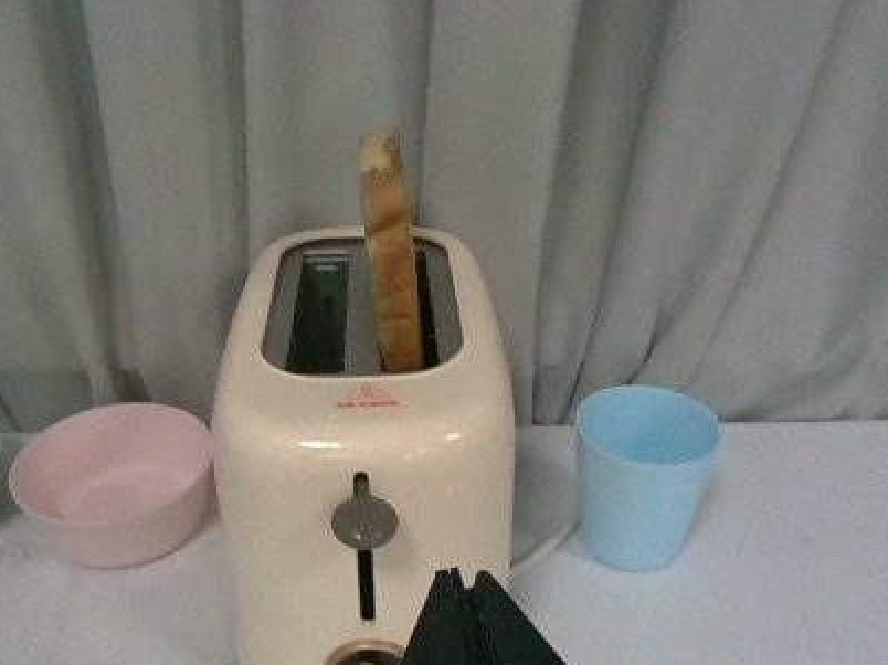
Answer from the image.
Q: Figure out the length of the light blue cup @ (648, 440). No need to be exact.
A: roughly 102 millimetres
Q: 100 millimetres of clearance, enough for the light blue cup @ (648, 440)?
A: yes
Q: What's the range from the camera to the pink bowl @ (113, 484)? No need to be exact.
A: roughly 568 millimetres
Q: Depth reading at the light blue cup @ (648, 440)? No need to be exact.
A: roughly 510 millimetres
